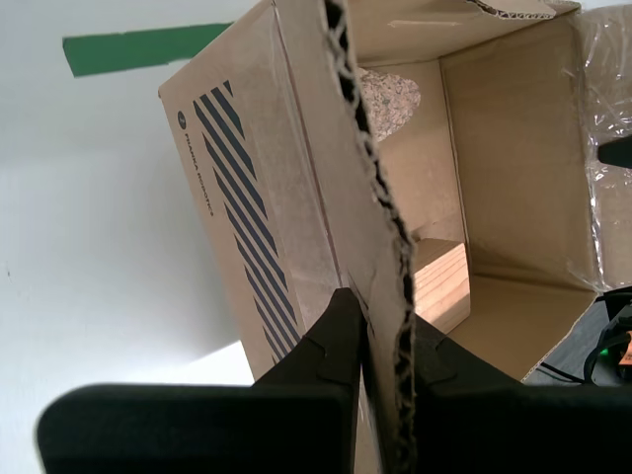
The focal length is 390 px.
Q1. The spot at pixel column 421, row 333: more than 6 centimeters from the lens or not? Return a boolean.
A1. True

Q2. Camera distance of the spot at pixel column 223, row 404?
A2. ~3.5 centimeters

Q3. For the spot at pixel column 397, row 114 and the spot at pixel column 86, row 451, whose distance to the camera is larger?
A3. The spot at pixel column 397, row 114

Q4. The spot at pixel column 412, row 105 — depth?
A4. ~27.3 centimeters

